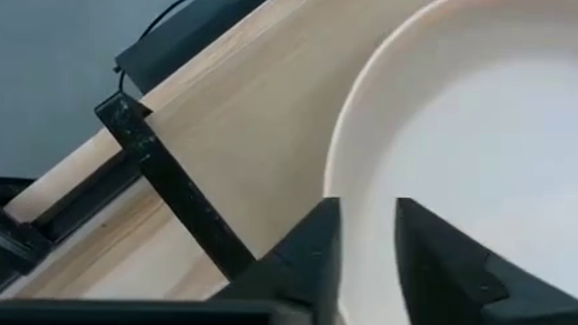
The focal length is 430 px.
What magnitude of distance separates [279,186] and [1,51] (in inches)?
50.19

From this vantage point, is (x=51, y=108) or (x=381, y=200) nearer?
(x=381, y=200)

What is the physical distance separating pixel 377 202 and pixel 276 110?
0.055 meters

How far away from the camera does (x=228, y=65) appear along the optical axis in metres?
0.178

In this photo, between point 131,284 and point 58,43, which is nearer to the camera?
point 131,284

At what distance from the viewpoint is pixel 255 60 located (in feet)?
0.585

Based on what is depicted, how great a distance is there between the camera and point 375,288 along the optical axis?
154 mm

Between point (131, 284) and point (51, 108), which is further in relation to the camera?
point (51, 108)

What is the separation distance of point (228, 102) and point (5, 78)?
1226 mm

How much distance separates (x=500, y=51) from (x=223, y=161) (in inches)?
4.94

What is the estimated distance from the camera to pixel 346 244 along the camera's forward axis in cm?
15.4

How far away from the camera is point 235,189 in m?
0.174

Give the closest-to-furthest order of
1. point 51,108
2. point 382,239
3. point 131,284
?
point 382,239 → point 131,284 → point 51,108

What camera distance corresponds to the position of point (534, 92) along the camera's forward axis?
0.176 m

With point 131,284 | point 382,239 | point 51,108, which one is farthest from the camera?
point 51,108

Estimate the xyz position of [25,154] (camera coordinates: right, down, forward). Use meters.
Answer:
(-0.659, -0.022, 1.151)

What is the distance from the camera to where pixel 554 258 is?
6.80 inches

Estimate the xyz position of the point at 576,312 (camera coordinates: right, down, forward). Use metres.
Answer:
(0.027, 0.014, 0.038)

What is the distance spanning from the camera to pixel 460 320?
63 millimetres

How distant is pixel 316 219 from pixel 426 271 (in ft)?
0.080

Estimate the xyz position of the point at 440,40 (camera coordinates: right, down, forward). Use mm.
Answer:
(61, -49, 165)

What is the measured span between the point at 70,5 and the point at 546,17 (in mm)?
1274

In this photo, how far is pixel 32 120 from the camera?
1158mm
